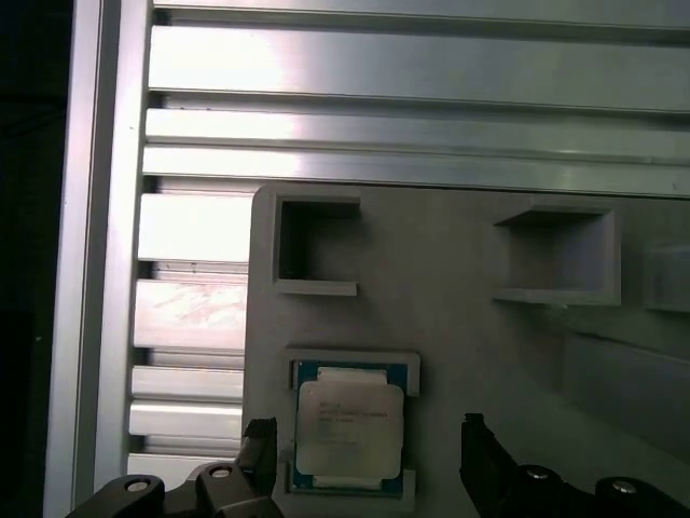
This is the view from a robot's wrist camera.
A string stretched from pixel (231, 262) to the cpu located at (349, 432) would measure 9.1cm.
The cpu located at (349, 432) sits 17.3cm from the camera.
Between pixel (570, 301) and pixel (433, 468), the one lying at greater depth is pixel (433, 468).
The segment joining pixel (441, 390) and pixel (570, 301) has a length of 6.8cm.
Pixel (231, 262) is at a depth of 19.9cm.
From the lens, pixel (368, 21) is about 20.1cm away.
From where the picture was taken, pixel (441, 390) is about 18.9cm away.
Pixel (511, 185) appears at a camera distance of 19.8cm.
